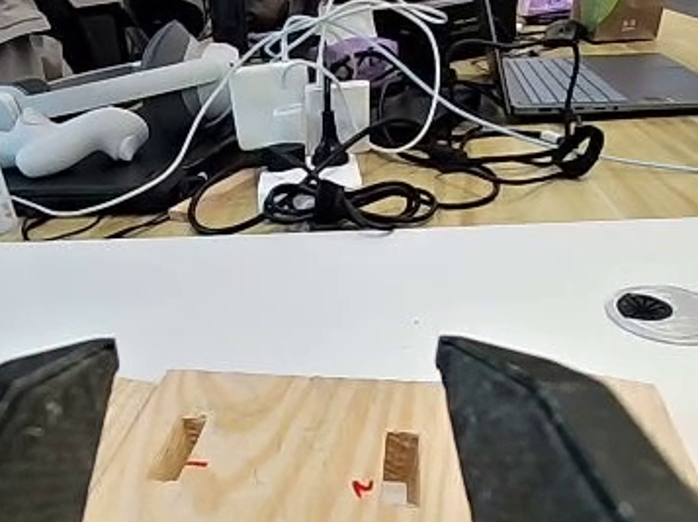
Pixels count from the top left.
distance from camera to pixel <634, 92>, in m? Number only. Answer: 0.772
How far away does pixel <161, 176> sit from the point where this was shot, in m? Number only. Answer: 0.545
What is the direct line distance between pixel <161, 176> and pixel <16, 329>, in m? Number only. Answer: 0.228
I'd like the distance from the camera to pixel <67, 294>. (Unit: m) Number only. Answer: 0.394
